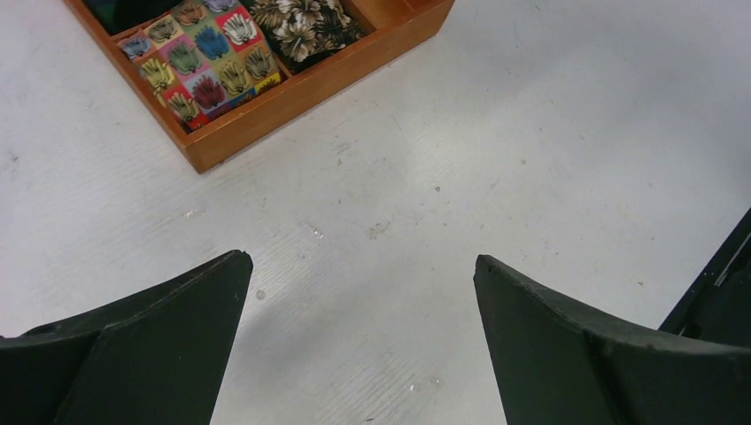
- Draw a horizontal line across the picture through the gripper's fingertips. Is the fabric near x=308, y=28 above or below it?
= above
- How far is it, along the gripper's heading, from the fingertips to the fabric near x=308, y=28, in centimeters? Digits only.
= 18.2
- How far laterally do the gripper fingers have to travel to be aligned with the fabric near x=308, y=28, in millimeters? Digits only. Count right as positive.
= -41
